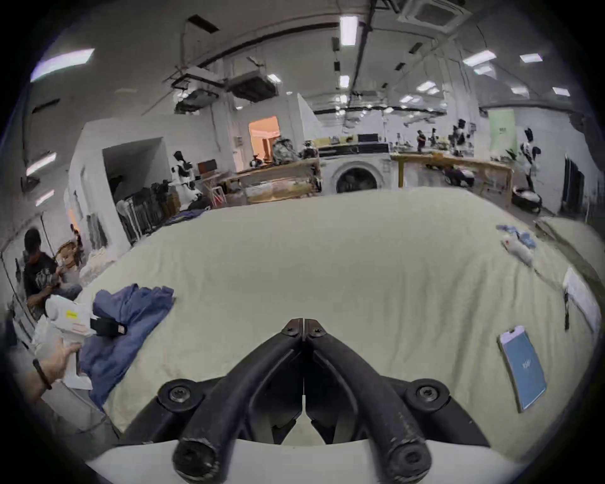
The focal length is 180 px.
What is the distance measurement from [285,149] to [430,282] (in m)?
1.64

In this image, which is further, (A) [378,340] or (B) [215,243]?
(B) [215,243]

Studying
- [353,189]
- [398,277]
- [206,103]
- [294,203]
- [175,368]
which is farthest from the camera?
[206,103]

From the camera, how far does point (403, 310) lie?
26.0 cm

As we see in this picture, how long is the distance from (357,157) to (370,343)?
1.38 m

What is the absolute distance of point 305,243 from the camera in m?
0.52

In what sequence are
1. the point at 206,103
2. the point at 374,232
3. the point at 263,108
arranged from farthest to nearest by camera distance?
1. the point at 263,108
2. the point at 206,103
3. the point at 374,232

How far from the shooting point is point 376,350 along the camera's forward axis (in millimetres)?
214

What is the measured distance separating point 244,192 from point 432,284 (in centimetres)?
196.5

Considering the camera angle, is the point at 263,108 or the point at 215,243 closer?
the point at 215,243

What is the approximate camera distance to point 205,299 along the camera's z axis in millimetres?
361

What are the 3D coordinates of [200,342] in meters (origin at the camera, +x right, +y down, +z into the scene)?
(-0.186, 0.183, 0.260)

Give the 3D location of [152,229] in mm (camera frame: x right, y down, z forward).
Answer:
(-3832, -313, 3522)

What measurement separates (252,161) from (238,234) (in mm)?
3338

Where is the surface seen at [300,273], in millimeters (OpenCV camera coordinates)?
(-5, 71, 407)

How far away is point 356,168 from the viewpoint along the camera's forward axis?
4.411ft

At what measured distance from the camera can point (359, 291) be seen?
0.32 meters

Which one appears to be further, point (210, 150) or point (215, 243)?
point (210, 150)

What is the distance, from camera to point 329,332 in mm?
259

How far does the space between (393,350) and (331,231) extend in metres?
0.41

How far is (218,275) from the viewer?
0.44 metres

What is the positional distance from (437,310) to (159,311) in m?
0.58

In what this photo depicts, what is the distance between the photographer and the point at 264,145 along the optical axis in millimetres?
6032
